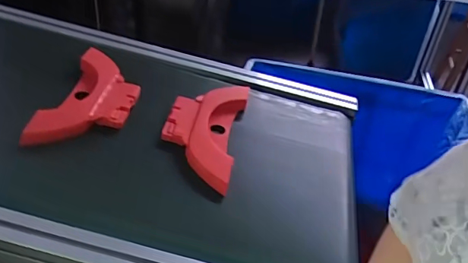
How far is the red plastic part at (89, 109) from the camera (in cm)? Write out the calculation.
Edge pixels: (100, 50), (21, 146)
Real size ≈ 19.3 cm
Size in pixels = √((100 − 21)² + (146 − 50)²) = 124 px
Focal length ≈ 460 px
Distance = focal length × real size ÷ size in pixels = 460 × 19.3 ÷ 124 = 71.6 cm
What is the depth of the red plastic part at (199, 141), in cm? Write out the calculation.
Edge pixels: (244, 86), (220, 194)
Real size ≈ 17.2 cm
Size in pixels = √((244 − 220)² + (194 − 86)²) = 111 px
Distance = focal length × real size ÷ size in pixels = 460 × 17.2 ÷ 111 = 71.3 cm
